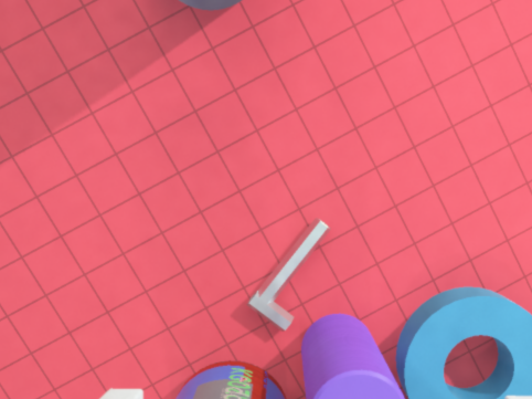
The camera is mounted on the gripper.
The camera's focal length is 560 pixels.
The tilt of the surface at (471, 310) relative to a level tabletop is 0 degrees.
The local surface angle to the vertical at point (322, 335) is 0 degrees.
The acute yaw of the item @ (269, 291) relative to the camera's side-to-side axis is 52 degrees.
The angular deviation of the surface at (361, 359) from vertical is 0 degrees.
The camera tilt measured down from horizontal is 86 degrees.
